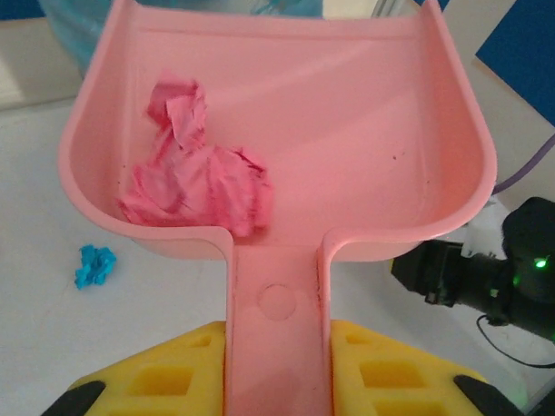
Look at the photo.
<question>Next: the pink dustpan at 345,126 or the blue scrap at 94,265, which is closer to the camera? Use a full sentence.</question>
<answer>Of the pink dustpan at 345,126 and the blue scrap at 94,265, the camera is closer to the pink dustpan.</answer>
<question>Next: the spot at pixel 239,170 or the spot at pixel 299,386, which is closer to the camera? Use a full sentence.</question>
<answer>Of the spot at pixel 239,170 and the spot at pixel 299,386, the camera is closer to the spot at pixel 299,386.</answer>
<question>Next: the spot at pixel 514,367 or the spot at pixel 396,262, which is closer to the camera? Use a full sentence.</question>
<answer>Of the spot at pixel 514,367 and the spot at pixel 396,262, the camera is closer to the spot at pixel 396,262.</answer>
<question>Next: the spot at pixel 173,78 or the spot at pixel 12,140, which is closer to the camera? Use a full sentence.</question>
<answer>Of the spot at pixel 173,78 and the spot at pixel 12,140, the camera is closer to the spot at pixel 173,78.</answer>
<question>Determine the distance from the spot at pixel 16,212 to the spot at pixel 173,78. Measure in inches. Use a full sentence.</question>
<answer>The distance of the spot at pixel 16,212 from the spot at pixel 173,78 is about 17.5 inches.</answer>
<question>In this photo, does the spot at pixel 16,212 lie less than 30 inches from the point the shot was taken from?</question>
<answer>yes</answer>
